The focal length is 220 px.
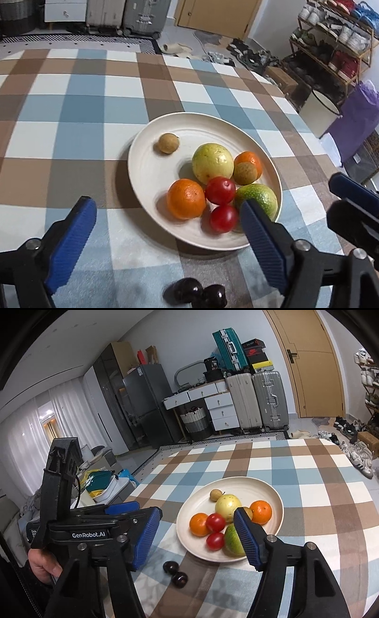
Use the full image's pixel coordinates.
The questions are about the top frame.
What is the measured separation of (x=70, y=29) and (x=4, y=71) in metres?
1.482

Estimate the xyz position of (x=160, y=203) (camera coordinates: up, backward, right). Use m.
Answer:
(-0.054, -0.230, -0.031)

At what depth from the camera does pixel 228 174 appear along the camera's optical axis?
9.32 inches

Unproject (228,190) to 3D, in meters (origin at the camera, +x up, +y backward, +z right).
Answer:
(-0.036, -0.216, 0.039)

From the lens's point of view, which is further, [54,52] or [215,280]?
[54,52]

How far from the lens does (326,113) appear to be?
3.636 ft

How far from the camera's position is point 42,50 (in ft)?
1.168

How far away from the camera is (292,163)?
1.192ft

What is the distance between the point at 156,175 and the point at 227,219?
95mm

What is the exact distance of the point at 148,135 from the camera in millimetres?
268

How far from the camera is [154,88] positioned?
37.6 cm

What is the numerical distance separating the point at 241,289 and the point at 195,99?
31.4cm

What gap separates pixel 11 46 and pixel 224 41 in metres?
2.016

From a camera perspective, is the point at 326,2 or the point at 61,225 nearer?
the point at 61,225

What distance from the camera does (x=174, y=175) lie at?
0.857 feet

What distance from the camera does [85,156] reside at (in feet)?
0.791
